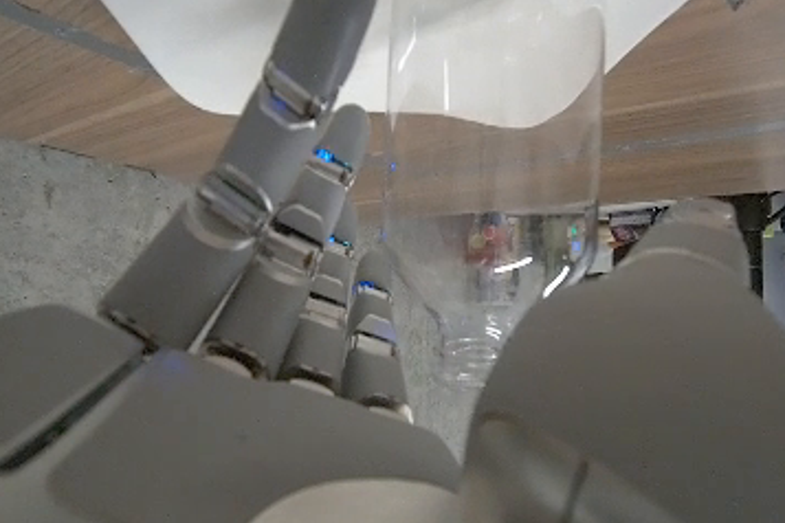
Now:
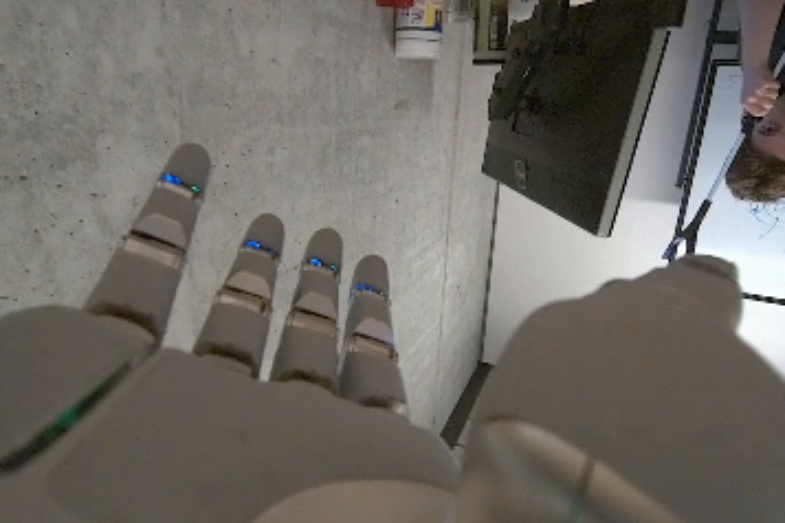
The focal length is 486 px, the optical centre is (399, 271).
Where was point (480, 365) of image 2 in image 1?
out of view
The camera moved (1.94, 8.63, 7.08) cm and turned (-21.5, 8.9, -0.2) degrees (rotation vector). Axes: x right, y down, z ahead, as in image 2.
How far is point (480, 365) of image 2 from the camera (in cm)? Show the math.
Match in image 1: out of view, so can't triangulate
Depth ≈ 265.1 cm
